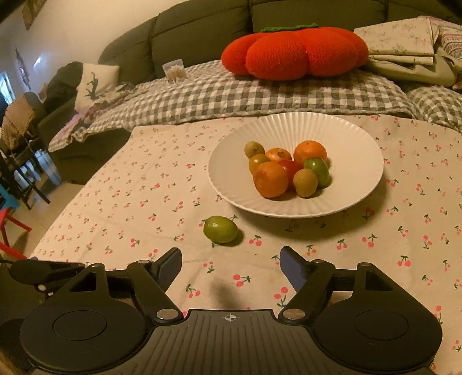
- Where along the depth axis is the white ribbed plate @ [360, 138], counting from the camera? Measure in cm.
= 23.5
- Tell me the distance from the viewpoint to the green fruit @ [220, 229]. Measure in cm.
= 21.2
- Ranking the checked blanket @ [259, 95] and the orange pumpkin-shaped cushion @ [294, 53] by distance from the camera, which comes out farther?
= checked blanket
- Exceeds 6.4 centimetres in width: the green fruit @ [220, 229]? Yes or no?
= no
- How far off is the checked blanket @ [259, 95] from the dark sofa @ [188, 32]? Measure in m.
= 0.785
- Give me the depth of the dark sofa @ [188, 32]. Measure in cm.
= 80.9
